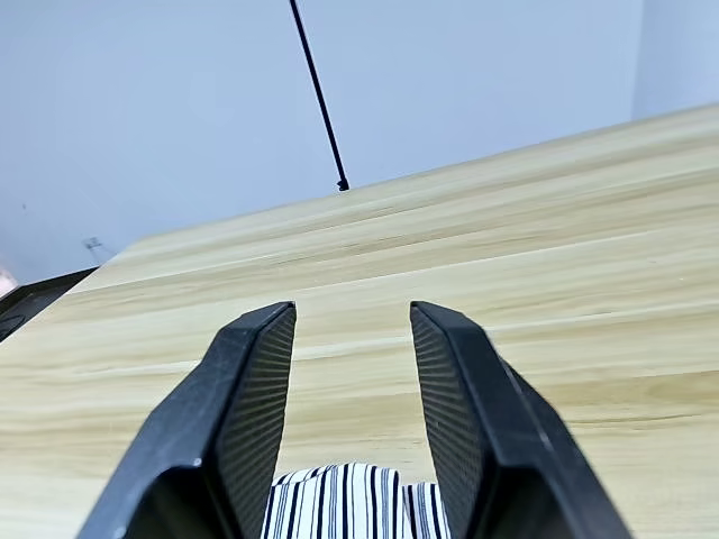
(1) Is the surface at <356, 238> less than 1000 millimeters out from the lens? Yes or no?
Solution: yes
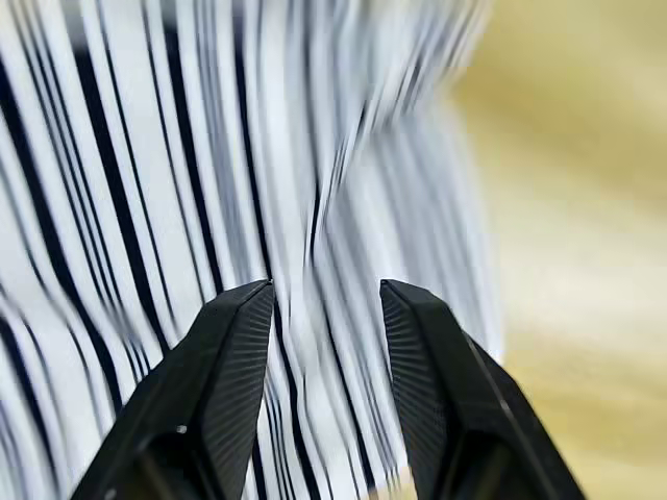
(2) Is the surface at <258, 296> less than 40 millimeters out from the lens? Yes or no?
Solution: no
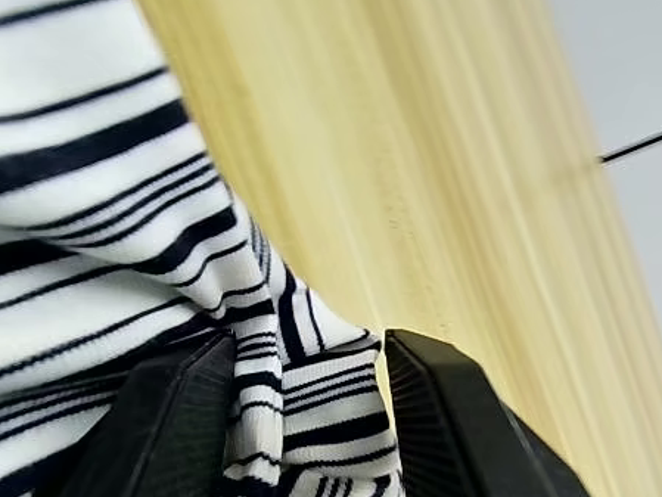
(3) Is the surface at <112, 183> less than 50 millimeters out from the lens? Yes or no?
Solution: no
